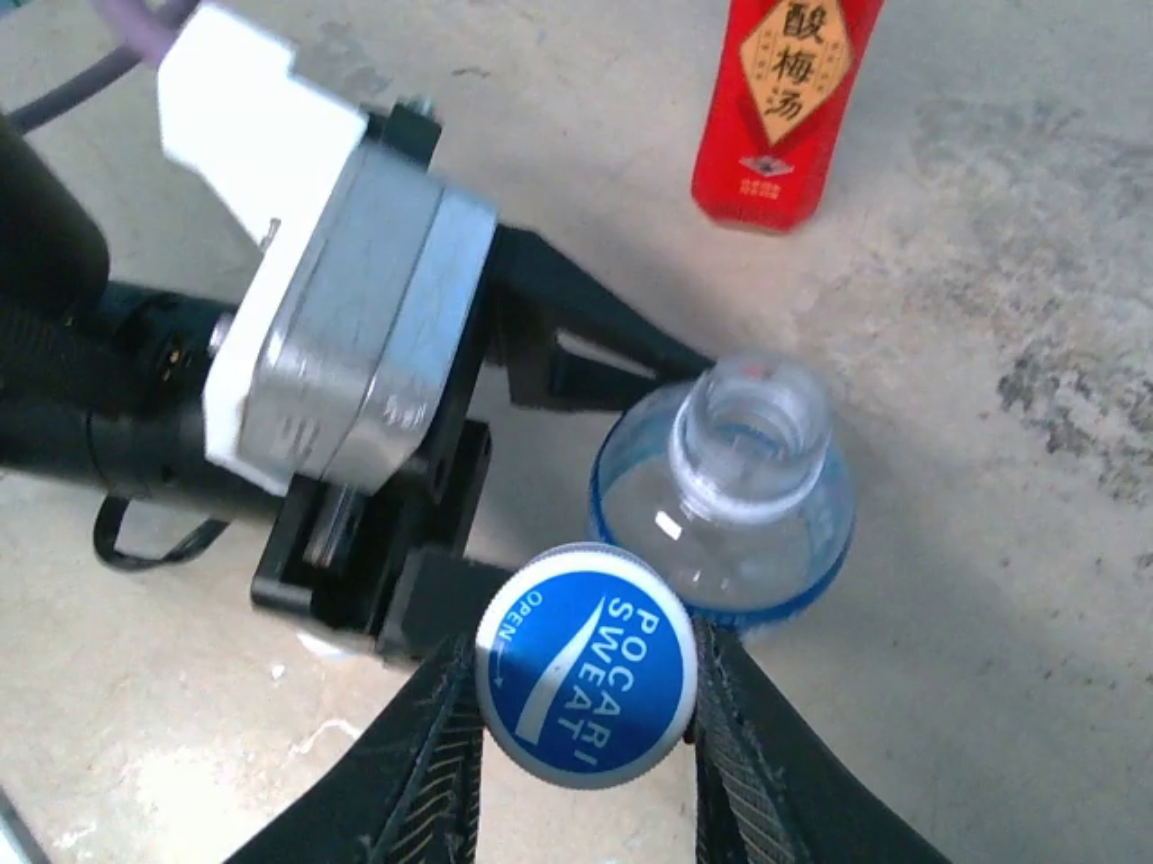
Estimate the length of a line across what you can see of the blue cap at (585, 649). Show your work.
True size: about 2.9 cm
Endpoints: (585, 544), (585, 789)
Size in pixels = 789 - 544 = 245 px
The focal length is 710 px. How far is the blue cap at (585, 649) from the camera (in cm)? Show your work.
Distance = focal length * true size / size in pixels = 710 * 2.9 / 245 = 8.4 cm
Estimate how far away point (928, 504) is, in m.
0.287
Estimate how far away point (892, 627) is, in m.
0.267
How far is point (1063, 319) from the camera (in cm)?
32.4
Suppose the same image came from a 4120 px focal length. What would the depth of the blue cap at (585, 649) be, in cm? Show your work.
Distance = focal length * true size / size in pixels = 4120 * 2.9 / 245 = 48.8 cm
